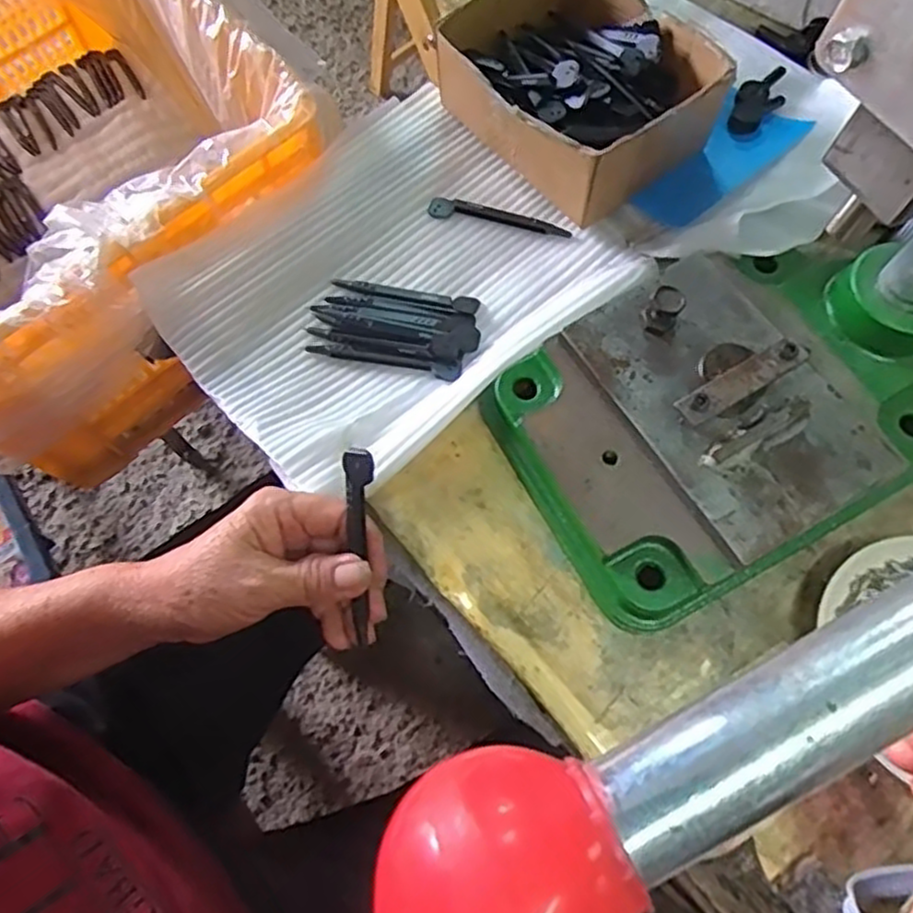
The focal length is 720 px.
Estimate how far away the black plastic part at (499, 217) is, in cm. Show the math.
Opposite edges: (426, 209), (571, 232)
Actual size ~ 10.2 cm
Apparent size = sqrt((571 - 426)**2 + (232 - 209)**2) = 147 px
Distance from the camera = focal length * actual size / apparent size = 720 * 10.2 / 147 = 50.0 cm
